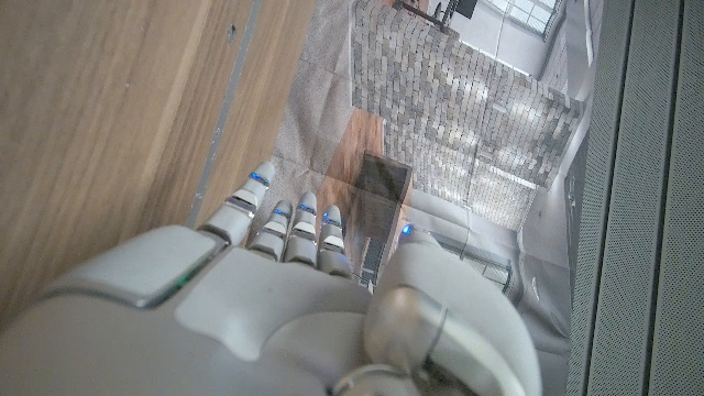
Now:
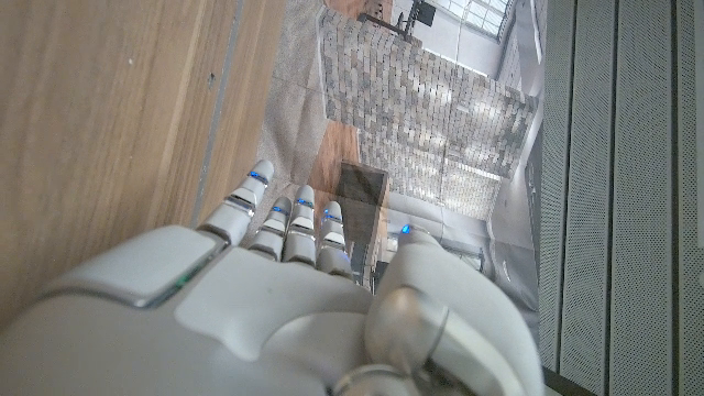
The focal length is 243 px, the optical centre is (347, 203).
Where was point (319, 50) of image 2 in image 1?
[350, 35]
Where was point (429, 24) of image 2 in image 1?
[468, 16]
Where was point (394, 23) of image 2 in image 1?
[431, 13]
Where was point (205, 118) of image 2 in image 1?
[222, 73]
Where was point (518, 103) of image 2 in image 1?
[562, 107]
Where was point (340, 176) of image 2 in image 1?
[361, 167]
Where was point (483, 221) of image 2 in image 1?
[513, 231]
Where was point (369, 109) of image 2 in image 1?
[397, 100]
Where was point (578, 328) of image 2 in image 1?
[610, 363]
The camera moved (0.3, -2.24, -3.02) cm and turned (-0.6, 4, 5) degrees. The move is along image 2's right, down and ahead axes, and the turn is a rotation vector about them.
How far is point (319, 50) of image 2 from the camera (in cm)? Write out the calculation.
Match in image 1: (350, 35)
Lens distortion: small, but non-square pixels can throw off triangulation
Depth ≈ 62.0 cm
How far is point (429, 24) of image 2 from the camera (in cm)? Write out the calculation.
Match in image 1: (468, 16)
Lens distortion: small, but non-square pixels can throw off triangulation
Depth ≈ 72.4 cm
